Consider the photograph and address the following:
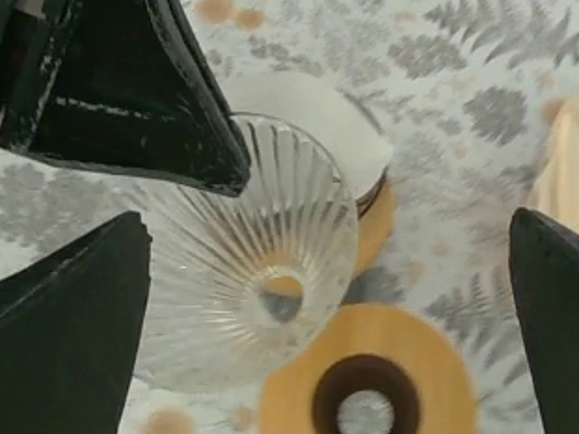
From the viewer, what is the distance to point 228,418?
0.56m

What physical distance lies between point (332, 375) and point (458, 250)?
22.0 centimetres

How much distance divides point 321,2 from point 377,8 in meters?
0.06

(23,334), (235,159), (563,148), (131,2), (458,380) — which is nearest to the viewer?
(23,334)

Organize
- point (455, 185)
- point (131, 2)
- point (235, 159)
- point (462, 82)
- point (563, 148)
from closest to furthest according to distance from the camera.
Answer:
point (131, 2)
point (235, 159)
point (563, 148)
point (455, 185)
point (462, 82)

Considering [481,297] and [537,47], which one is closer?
[481,297]

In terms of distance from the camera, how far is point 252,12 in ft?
2.38

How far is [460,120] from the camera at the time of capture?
25.61 inches

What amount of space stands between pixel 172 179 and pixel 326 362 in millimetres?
196

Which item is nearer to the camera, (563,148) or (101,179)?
(563,148)

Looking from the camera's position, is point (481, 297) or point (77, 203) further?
point (77, 203)

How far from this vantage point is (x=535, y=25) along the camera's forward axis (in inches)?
27.05

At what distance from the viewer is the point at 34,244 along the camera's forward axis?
25.12 inches

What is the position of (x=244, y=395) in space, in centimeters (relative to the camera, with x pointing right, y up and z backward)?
(-3.3, -13.3, -56.8)

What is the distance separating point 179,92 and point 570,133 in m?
0.36

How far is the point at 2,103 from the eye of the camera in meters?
0.22

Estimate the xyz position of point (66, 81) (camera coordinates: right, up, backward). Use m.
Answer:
(-0.069, 0.042, -0.225)

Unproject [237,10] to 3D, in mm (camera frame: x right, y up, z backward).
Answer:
(-53, 210, -729)

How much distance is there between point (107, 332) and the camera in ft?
0.41

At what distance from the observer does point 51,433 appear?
0.10 m

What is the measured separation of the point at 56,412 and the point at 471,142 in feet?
1.89

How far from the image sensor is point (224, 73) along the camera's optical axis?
2.286 ft

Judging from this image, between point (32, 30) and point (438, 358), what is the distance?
295 millimetres
